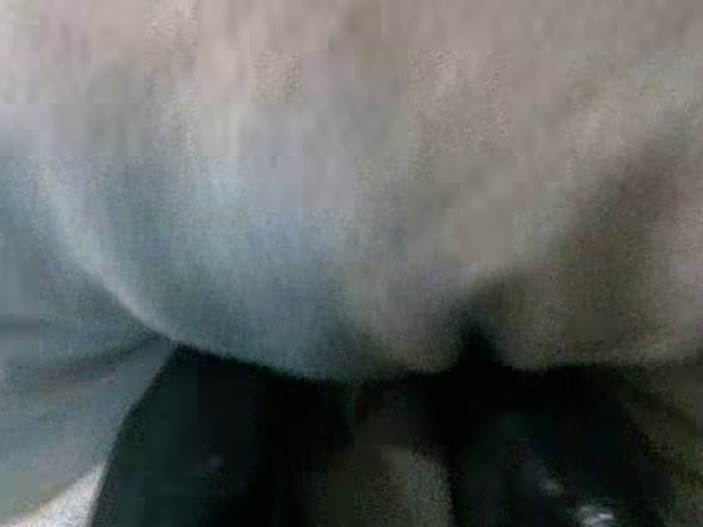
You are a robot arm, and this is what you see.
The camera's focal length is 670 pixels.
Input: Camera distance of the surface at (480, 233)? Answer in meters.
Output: 0.055 meters
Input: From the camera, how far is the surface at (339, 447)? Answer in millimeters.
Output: 75 millimeters
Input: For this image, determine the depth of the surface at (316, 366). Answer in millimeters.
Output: 63 millimeters
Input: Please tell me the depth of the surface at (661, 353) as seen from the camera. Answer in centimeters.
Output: 6.6 centimeters
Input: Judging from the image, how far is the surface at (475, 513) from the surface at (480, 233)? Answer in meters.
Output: 0.029 meters
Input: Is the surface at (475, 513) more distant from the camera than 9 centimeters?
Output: no
